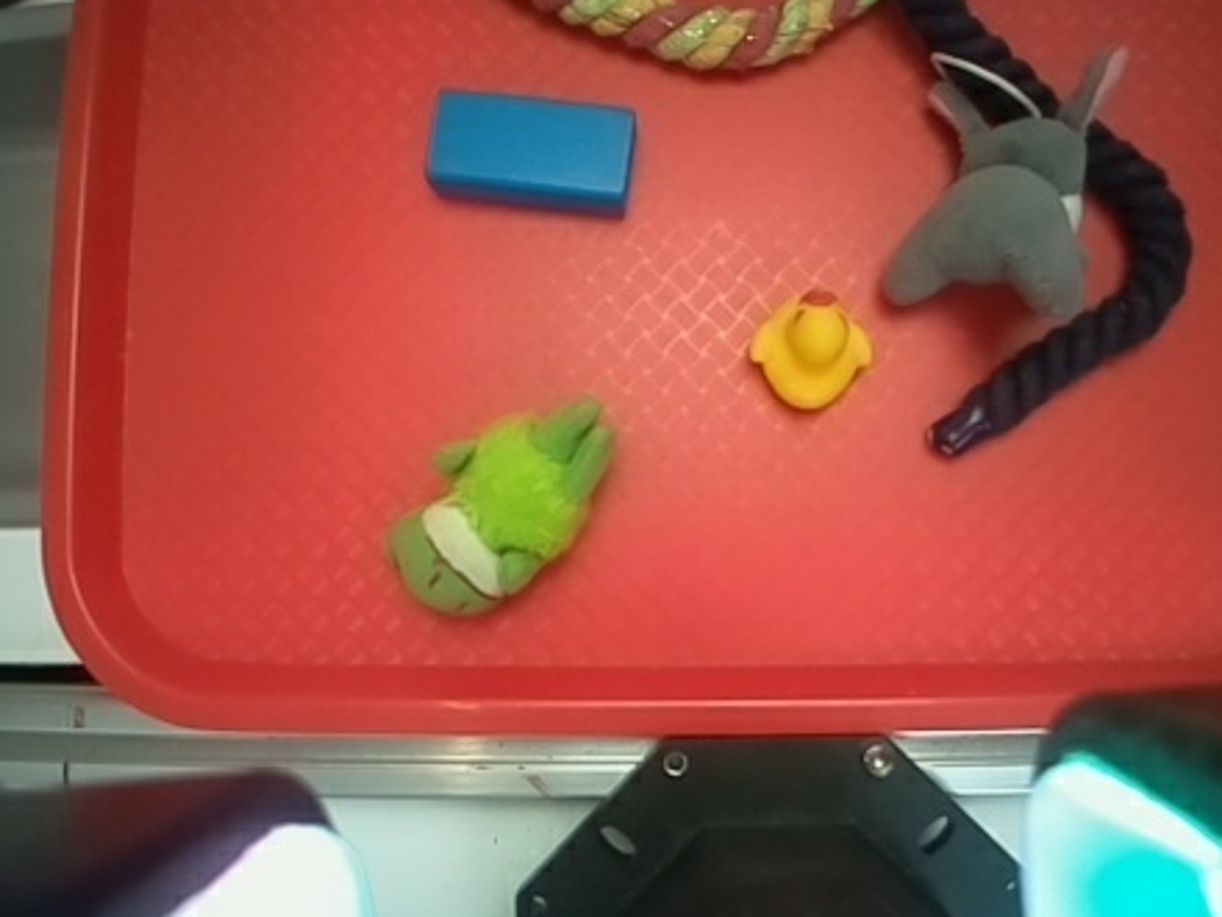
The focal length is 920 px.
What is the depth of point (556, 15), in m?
0.285
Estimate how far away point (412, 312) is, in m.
0.281
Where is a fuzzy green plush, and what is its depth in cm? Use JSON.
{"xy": [506, 515], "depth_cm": 24.8}
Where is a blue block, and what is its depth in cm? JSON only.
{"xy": [534, 154], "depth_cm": 27.2}
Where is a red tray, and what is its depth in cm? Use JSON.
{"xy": [256, 609], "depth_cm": 27.4}
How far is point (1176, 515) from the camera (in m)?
0.287
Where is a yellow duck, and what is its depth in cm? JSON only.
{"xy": [809, 354], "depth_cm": 26.4}
